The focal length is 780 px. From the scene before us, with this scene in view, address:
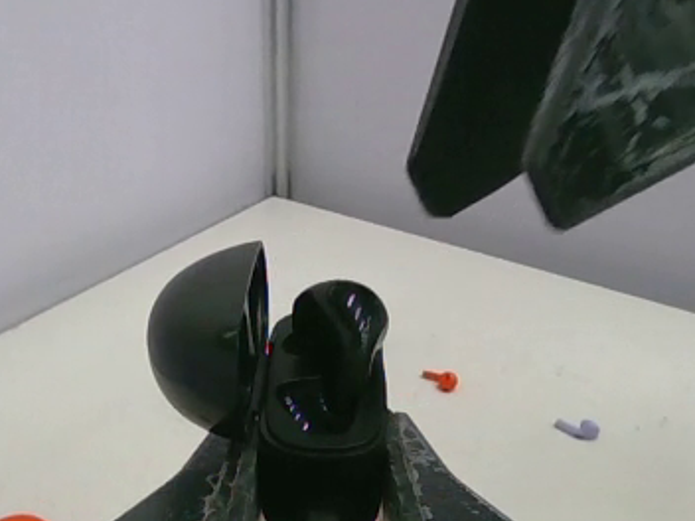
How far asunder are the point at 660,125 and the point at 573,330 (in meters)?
0.65

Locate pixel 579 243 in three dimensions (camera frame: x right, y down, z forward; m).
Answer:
(0.254, -0.017, 0.860)

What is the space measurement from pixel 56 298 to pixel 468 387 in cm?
41.8

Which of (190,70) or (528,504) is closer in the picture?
(528,504)

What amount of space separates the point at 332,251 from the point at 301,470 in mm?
759

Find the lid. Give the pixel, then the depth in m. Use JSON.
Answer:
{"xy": [210, 336], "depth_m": 0.115}

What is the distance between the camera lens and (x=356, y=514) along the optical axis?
11.8cm

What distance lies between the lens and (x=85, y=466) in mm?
537

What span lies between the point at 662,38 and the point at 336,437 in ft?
0.24

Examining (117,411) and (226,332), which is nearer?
(226,332)

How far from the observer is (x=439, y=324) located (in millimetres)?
735

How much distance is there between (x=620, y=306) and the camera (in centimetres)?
78.2

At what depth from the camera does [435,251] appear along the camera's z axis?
2.886ft

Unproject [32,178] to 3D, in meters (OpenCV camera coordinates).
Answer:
(-0.289, -0.075, 0.711)

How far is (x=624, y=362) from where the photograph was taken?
69.0cm

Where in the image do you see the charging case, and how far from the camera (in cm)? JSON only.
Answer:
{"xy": [324, 399], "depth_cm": 11.9}

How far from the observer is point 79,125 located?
0.74 metres

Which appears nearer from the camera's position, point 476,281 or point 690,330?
point 690,330

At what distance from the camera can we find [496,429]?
595 millimetres
